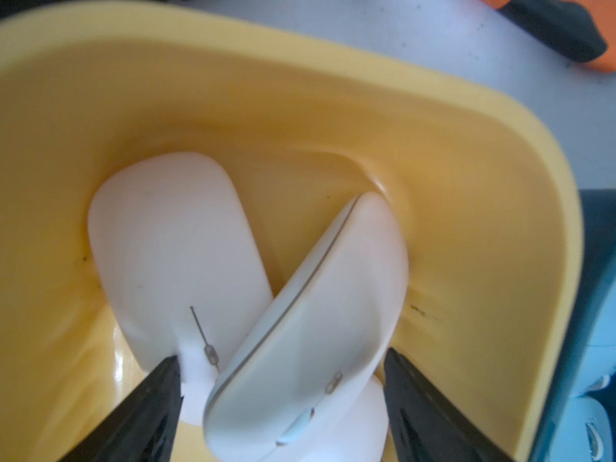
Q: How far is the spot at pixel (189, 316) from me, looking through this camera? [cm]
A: The depth is 8.5 cm.
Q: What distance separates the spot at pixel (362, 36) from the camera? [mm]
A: 112 mm or so.
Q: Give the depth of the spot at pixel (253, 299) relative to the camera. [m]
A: The depth is 0.091 m.
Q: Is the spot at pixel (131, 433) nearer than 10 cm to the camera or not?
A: Yes.
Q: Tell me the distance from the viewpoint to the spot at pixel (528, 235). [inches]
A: Estimated at 3.3 in.
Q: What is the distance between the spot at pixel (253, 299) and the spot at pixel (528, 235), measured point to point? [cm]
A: roughly 8.7 cm
